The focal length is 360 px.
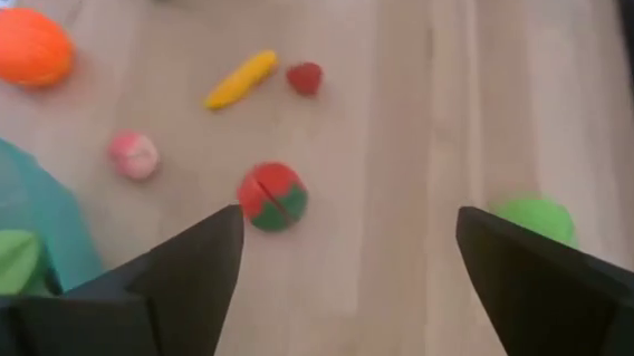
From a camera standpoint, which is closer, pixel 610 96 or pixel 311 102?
pixel 311 102

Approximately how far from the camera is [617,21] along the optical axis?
34.8 centimetres

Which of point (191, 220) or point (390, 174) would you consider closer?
point (191, 220)

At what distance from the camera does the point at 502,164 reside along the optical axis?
11.40 inches

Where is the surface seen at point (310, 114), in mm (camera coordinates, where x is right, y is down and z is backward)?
(-5, -49, -275)

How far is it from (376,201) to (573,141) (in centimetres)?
18.4

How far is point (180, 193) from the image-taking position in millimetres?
246

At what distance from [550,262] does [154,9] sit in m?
0.310

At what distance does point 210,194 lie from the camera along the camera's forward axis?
249mm

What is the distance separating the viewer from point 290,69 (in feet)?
0.885

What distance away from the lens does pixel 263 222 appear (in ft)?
0.724

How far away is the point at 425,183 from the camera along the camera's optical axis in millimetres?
275

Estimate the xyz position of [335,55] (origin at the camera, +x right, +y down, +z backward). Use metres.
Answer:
(0.015, -0.101, -0.291)

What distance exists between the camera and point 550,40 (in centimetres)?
33.0

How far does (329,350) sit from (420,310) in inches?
2.65

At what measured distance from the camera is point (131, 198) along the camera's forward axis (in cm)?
24.0

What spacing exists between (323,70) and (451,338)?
0.710 ft

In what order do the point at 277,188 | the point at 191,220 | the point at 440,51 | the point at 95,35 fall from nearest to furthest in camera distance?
the point at 277,188, the point at 191,220, the point at 95,35, the point at 440,51

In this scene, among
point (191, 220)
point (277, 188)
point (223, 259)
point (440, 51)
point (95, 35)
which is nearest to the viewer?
point (223, 259)

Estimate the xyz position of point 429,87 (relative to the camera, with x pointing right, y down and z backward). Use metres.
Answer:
(0.093, -0.075, -0.297)

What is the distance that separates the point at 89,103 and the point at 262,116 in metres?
0.124

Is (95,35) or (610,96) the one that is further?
(610,96)

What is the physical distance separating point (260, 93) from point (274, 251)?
0.391 ft
